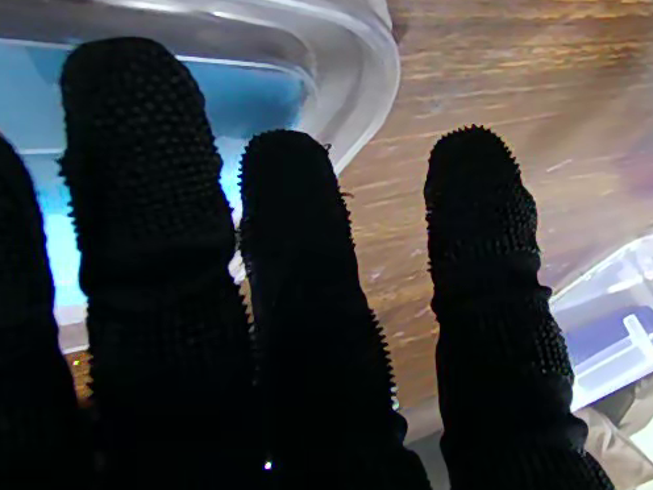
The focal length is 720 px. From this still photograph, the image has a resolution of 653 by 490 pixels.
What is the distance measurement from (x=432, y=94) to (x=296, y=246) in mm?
78

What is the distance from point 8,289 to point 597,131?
0.203 meters

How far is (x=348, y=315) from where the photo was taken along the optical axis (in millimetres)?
93

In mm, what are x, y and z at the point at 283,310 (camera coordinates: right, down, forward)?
(-5, 8, 91)

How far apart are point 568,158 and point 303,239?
172 millimetres

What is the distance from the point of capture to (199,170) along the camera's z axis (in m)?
0.075

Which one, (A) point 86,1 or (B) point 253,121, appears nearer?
(A) point 86,1

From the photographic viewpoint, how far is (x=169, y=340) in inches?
2.82

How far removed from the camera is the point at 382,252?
9.51 inches

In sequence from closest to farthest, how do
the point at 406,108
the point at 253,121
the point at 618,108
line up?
the point at 253,121 → the point at 406,108 → the point at 618,108

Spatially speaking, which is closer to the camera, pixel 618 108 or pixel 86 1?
pixel 86 1

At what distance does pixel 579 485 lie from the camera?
0.322 feet

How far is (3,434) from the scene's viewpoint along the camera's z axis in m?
0.068

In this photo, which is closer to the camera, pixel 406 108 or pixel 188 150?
pixel 188 150

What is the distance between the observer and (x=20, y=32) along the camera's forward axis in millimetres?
81

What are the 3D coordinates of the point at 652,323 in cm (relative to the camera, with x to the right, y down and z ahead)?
(20.8, 4.9, 46.5)

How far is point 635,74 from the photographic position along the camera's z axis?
202 mm

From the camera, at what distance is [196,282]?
0.074 m

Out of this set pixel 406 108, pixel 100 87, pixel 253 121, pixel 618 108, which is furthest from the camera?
pixel 618 108

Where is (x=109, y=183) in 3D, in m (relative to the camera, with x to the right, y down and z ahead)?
(-0.022, -0.006, 0.071)

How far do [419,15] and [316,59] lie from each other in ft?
0.096

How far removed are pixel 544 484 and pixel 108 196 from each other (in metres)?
0.067
